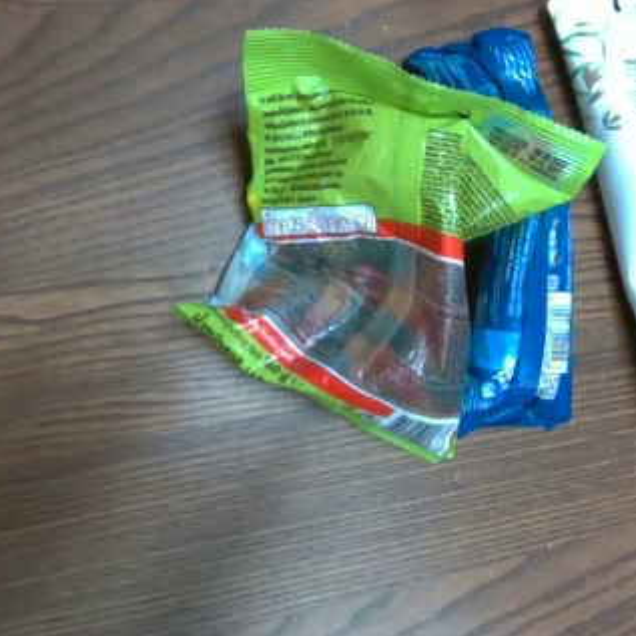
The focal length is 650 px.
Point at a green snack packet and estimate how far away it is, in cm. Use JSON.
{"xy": [402, 163], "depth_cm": 24.7}
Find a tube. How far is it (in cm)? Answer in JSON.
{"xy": [620, 25], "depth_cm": 31.6}
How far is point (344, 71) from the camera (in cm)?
23.8
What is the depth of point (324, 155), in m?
0.256
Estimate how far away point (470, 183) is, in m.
0.248
